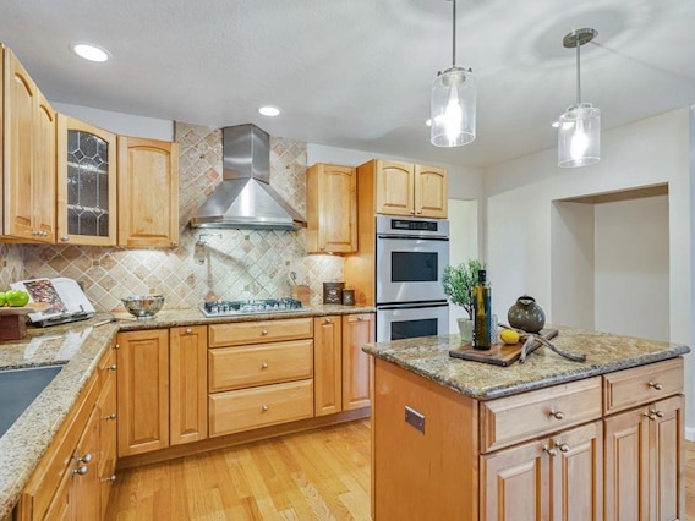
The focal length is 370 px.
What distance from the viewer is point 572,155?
6.40 ft

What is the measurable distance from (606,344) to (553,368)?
0.59m

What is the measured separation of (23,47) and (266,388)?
247 centimetres

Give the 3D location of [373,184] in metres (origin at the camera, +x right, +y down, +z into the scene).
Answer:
(0.22, -0.66, 3.19)

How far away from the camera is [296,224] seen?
3.02 m

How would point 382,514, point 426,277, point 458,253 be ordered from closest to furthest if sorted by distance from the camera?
point 382,514 < point 426,277 < point 458,253

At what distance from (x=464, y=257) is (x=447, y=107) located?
12.1 ft

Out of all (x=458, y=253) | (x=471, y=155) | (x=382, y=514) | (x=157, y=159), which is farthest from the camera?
(x=458, y=253)

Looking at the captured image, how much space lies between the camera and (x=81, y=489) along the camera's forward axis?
120cm

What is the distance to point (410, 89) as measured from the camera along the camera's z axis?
8.11 ft

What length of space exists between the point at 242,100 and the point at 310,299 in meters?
1.79

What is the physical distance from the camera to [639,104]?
9.06ft

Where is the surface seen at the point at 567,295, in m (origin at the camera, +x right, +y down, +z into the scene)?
(2.31, 0.37, 3.95)

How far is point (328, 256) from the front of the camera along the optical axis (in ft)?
11.8

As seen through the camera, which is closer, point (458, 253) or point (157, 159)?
point (157, 159)

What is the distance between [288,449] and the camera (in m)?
2.63

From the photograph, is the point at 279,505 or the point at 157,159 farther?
the point at 157,159

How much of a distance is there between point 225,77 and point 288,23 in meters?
0.69

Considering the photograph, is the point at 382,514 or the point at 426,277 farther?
the point at 426,277

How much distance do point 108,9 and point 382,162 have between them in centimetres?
212

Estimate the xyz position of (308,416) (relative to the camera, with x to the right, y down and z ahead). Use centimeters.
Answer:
(-30, 120, 282)

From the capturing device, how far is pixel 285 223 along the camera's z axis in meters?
2.88

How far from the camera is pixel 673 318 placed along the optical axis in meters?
2.84
